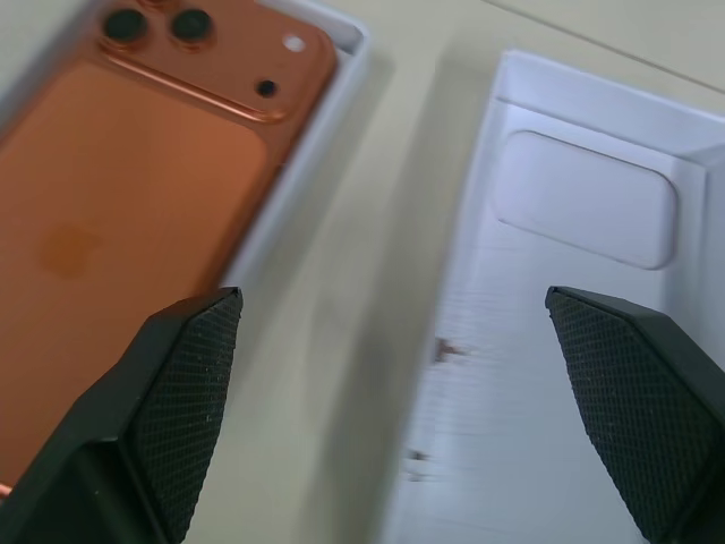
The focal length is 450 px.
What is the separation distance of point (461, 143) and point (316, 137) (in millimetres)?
58

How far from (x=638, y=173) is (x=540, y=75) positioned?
5.9cm

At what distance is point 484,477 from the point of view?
0.140 metres

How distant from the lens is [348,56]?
0.597ft

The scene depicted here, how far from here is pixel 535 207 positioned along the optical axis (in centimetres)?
17.4

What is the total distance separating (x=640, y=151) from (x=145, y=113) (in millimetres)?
195

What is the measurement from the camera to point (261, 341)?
148mm

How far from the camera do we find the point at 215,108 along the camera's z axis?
149 mm

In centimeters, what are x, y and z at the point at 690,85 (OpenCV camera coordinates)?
(15.4, -8.6, 20.3)

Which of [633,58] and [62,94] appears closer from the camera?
[62,94]

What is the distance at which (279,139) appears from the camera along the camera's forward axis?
0.150m

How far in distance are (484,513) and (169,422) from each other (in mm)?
112

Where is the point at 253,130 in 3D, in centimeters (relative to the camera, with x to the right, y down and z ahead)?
(-3.4, -4.7, 14.8)

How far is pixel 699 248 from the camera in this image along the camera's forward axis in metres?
0.179

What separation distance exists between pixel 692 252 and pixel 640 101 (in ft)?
0.210

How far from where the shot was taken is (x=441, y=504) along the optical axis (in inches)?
5.40

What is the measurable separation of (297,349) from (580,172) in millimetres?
133

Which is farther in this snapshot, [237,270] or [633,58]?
[633,58]

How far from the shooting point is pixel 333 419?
0.143 meters

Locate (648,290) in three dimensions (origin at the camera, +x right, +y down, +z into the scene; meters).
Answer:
(0.113, 0.007, 0.171)
